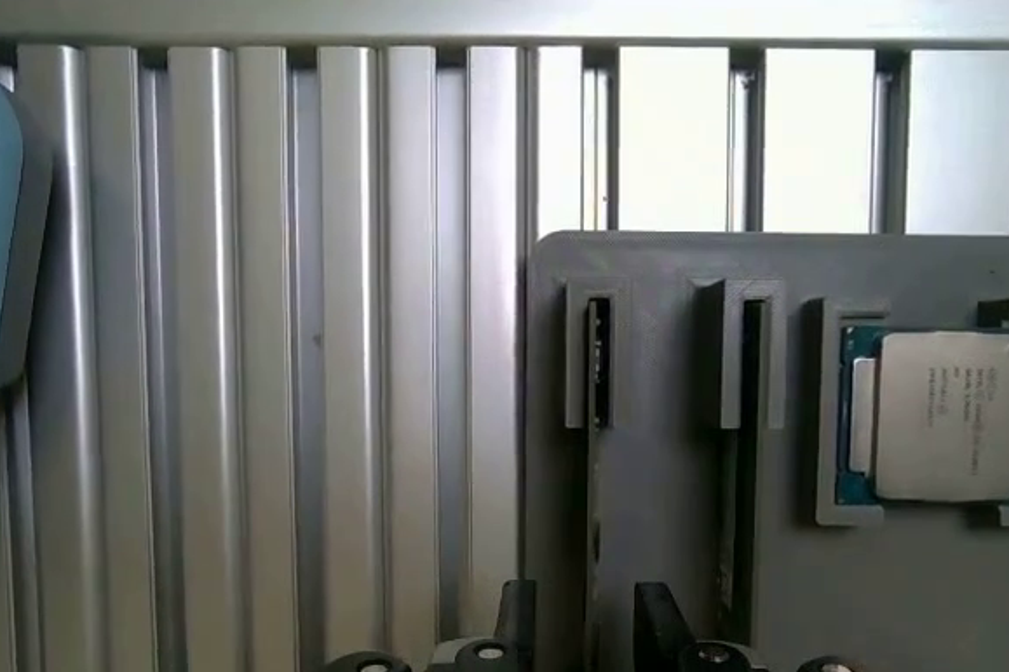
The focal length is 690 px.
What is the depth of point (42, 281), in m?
0.187
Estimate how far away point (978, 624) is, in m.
0.187
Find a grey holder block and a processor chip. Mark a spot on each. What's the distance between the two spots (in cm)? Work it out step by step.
Grey holder block: at (835, 312), depth ≈ 17.2 cm
Processor chip: at (952, 397), depth ≈ 16.9 cm
Gap in the image plane ≈ 3.5 cm
Depth gap = 17.2 - 16.9 = 0.3 cm
Straight-line distance = √(gap in the image plane² + depth gap²) = √(3.5² + 0.3²) = 3.5 cm
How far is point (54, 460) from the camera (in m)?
0.192
